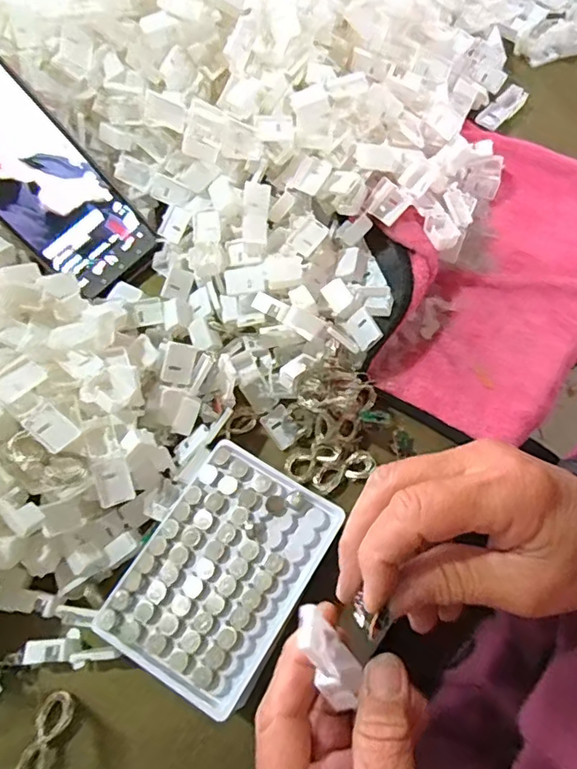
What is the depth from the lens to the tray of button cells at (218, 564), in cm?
32.7
